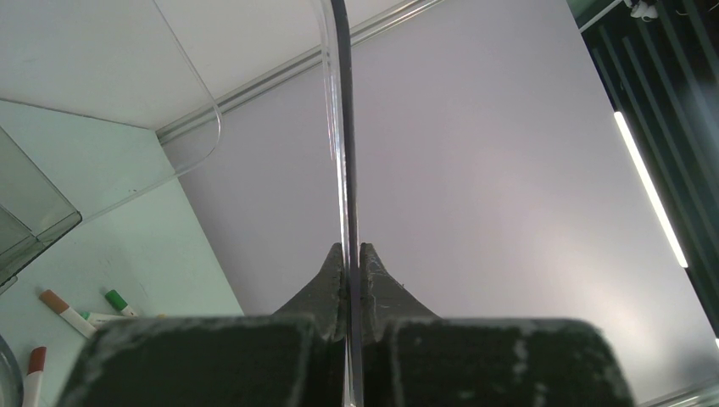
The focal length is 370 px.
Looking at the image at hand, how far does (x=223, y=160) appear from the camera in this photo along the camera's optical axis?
0.85 meters

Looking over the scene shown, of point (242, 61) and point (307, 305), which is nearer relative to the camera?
point (307, 305)

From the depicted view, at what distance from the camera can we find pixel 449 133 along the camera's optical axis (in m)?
0.81

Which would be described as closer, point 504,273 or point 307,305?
point 307,305

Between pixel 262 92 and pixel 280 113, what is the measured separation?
60mm

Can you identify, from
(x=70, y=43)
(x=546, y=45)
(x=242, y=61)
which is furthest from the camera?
(x=546, y=45)

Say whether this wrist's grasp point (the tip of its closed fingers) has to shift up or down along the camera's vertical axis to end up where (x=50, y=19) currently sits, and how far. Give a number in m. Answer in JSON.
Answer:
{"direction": "up", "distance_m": 0.225}

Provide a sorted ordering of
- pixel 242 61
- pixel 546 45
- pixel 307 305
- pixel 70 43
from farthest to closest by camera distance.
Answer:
pixel 546 45
pixel 242 61
pixel 70 43
pixel 307 305

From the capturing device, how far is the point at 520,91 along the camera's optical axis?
2.588ft

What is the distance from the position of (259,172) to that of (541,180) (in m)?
0.64

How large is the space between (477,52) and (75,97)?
750 millimetres

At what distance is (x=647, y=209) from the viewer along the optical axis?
0.79 meters

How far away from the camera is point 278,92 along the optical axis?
82.7cm

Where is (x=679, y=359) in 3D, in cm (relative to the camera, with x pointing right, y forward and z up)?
(71.1, 80.7, -34.5)

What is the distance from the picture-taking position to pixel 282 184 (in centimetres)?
84.4

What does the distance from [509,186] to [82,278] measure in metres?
0.79

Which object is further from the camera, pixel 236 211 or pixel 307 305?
pixel 236 211

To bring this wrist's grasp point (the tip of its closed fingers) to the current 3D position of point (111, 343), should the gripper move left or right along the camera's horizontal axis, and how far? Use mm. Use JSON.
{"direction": "left", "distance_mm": 21}

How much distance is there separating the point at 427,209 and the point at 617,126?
1.458 ft

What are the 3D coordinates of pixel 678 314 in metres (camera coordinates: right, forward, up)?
(0.703, 0.800, -0.241)

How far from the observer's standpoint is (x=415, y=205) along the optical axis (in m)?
0.82

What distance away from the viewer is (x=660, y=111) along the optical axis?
1806 millimetres

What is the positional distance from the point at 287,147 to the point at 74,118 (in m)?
0.39

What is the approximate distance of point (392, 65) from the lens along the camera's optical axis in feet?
2.64

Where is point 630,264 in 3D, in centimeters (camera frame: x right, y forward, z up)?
(59.6, 79.9, -13.0)

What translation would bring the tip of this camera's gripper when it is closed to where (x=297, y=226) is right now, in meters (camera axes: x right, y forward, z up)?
(-0.148, 0.700, -0.032)

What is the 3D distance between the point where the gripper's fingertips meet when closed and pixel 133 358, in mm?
119
